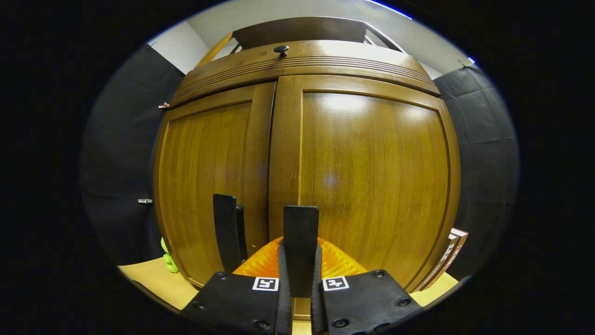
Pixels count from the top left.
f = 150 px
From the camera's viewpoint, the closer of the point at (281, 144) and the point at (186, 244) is the point at (281, 144).
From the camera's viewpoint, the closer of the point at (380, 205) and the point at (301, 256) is the point at (301, 256).
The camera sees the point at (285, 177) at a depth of 6.5 inches.
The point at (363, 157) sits 6.1 inches from the camera.
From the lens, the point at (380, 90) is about 5.9 inches away.
